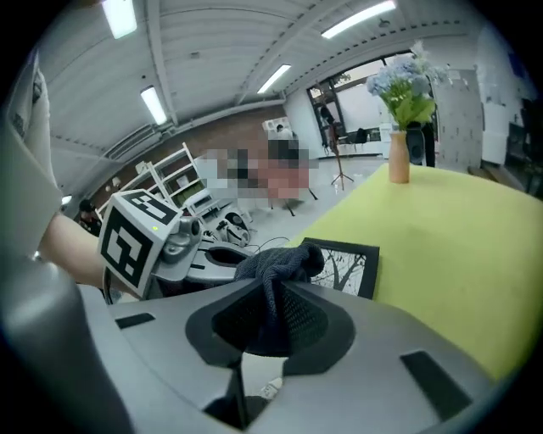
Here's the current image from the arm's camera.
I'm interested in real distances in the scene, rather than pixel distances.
line length the spot at pixel (349, 108) to the spot at pixel (237, 129):
3.5 meters
viewer distance to the spot at pixel (246, 230):
1.7 meters
measured depth of the spot at pixel (349, 108):
2.8 meters
straight-line distance the spot at pixel (216, 132) to the spot at pixel (246, 230):
3.6 meters
the spot at pixel (237, 129) z-depth:
3.7 meters
the spot at pixel (216, 132) camera range:
3.4 meters
less depth (the spot at pixel (359, 261) vs the spot at pixel (363, 208)):
The spot at pixel (359, 261)
